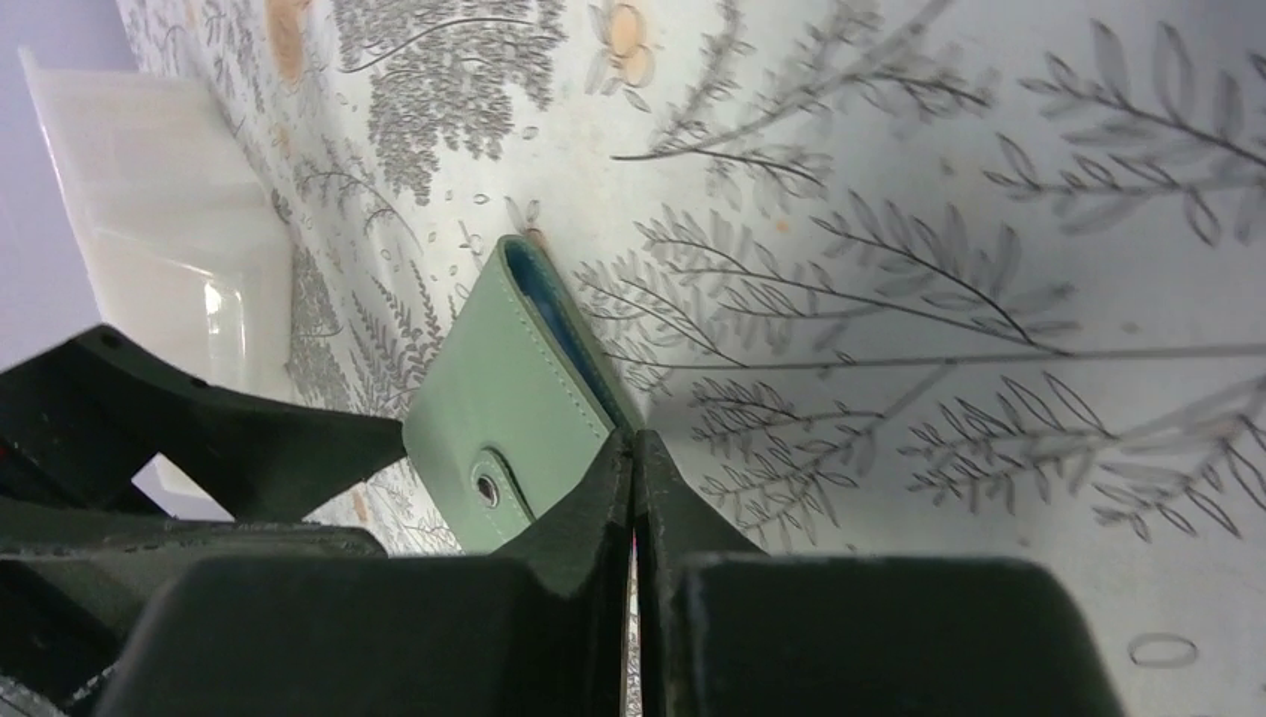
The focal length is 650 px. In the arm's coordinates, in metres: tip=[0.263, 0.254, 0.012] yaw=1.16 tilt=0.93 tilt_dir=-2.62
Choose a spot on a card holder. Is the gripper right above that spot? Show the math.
Card holder: at (520, 407)
Spot straight below the gripper: (662, 433)
Gap right in the picture ~ -0.039 m
Gap up in the picture ~ -0.002 m
Picture right, in the arm's axes = (cos(yaw), sin(yaw)) = (cos(1.16), sin(1.16)) = (0.399, 0.917)
Picture up, in the arm's axes = (-sin(yaw), cos(yaw)) = (-0.917, 0.399)
Move = gap right * picture right + gap up * picture up = -0.039 * (0.399, 0.917) + (-0.002) * (-0.917, 0.399) = (-0.014, -0.037) m
New position = tip + move = (0.263, 0.254) + (-0.014, -0.037) = (0.249, 0.217) m
Length of the move = sqrt((-0.014)**2 + (-0.037)**2) = 0.040 m
Lined up (within 0.02 m)? 0.040 >= 0.02, so no
